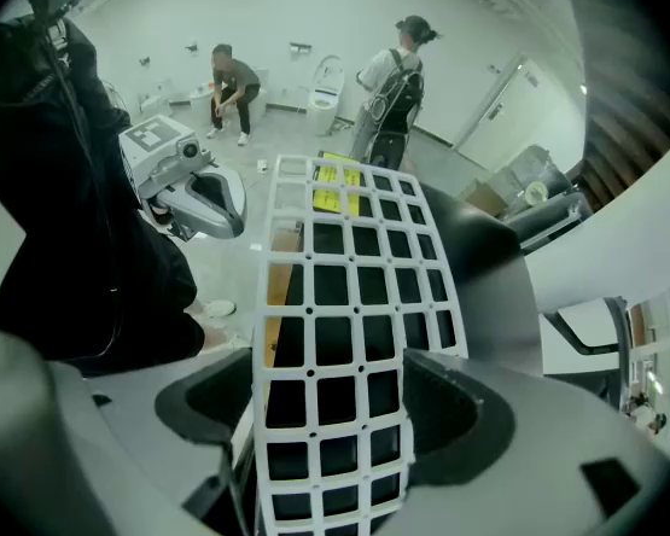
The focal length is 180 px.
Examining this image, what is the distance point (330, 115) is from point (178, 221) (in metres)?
2.355

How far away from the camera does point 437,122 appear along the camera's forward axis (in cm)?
215.4

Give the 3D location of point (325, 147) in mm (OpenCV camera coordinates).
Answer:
(-100, -1406, 1894)

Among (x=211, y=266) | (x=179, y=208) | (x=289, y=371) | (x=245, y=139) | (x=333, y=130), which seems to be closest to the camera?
(x=289, y=371)

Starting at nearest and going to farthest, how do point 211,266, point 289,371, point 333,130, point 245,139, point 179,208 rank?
point 289,371 < point 179,208 < point 211,266 < point 245,139 < point 333,130

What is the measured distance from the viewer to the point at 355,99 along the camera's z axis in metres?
1.953

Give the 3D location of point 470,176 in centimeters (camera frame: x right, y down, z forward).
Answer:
(214.1, -140.3, 233.1)

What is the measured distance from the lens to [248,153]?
1652 mm

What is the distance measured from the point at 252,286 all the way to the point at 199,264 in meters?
0.501

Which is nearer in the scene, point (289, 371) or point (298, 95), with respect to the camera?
point (289, 371)

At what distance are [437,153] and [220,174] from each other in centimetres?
309.7

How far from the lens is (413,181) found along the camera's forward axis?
0.207 metres

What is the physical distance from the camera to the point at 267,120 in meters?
1.898

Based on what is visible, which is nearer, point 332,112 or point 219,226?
point 219,226

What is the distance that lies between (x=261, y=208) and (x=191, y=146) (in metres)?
1.499

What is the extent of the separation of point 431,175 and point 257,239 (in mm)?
2147

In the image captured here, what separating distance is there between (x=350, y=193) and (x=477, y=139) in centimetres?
364.5

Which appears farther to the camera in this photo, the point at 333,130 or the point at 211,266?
the point at 333,130

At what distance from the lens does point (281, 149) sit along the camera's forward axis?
1761 mm

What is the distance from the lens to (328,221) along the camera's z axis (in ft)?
0.513

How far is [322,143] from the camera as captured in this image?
1.921 m

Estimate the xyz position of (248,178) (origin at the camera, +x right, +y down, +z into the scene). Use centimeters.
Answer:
(-84.1, -87.8, 155.1)

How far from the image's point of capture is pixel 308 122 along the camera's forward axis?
183.7cm
